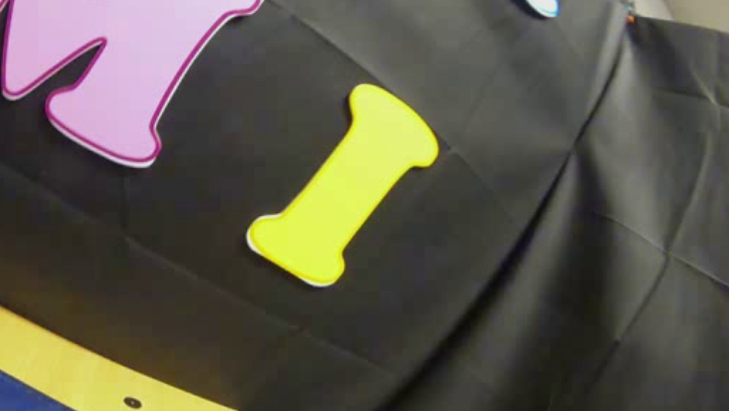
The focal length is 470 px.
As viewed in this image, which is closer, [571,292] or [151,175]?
[151,175]

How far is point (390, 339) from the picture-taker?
81.5 cm

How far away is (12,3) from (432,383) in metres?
1.009

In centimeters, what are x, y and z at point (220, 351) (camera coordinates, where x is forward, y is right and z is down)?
(66.4, -21.7, 26.4)

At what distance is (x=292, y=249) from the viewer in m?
0.645

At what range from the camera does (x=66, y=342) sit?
544mm

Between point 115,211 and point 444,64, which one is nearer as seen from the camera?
point 115,211

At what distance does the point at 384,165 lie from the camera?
67.2cm

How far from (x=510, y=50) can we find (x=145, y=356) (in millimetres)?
846

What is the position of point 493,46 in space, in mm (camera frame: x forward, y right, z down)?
(733, 242, -302)

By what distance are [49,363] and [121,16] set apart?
1.717 feet

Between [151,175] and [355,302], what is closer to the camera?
[151,175]

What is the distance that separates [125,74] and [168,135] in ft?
0.334

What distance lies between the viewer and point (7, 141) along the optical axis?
424mm

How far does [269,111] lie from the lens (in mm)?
569

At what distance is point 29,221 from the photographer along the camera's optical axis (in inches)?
18.39

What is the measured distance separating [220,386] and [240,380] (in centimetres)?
3.6

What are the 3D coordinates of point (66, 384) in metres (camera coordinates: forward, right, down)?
(0.458, -0.372, 0.268)

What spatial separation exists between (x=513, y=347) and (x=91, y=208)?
811mm

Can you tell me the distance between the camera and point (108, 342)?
22.64 inches

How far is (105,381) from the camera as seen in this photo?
1.739 ft
